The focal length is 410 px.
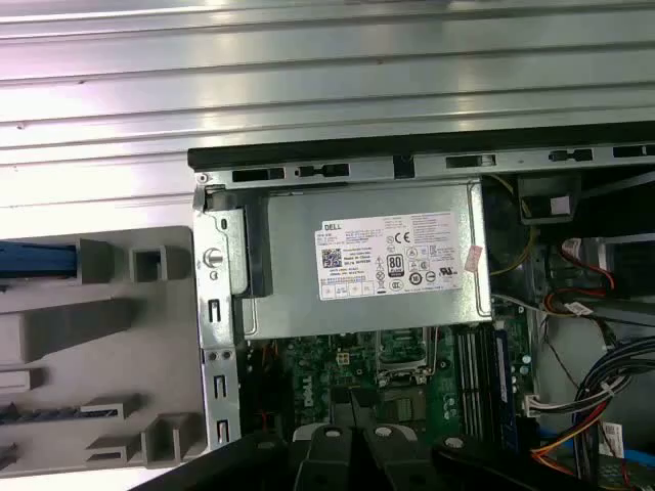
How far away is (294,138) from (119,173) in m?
0.166

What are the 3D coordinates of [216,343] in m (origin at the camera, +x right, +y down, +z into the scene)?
(-0.055, 0.046, 0.203)

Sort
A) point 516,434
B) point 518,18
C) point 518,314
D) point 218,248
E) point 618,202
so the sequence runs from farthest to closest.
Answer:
1. point 518,18
2. point 518,314
3. point 516,434
4. point 618,202
5. point 218,248

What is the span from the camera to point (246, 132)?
379 mm

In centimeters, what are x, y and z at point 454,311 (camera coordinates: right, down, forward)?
(7.0, 3.3, 22.0)

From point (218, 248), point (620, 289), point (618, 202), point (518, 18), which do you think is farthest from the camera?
point (518, 18)

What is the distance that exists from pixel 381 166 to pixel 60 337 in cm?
22.9

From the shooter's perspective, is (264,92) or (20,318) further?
(264,92)

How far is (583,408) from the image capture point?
31.1cm

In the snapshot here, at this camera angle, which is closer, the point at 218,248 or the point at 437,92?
the point at 218,248

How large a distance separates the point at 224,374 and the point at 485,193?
0.943ft

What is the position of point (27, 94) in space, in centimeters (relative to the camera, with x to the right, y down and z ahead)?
(-28.1, -14.8, 37.7)

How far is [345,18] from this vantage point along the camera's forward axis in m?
0.386

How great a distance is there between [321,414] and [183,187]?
9.46 inches

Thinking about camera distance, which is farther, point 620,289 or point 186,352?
point 186,352

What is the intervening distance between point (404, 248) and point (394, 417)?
203mm

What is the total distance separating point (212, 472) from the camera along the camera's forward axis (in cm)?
9.3

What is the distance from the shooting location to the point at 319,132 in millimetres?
381

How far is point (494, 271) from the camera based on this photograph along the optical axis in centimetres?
36.9

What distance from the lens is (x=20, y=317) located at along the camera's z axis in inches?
8.85

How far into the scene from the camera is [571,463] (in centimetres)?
33.8

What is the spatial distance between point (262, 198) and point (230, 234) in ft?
0.085

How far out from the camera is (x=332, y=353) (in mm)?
357
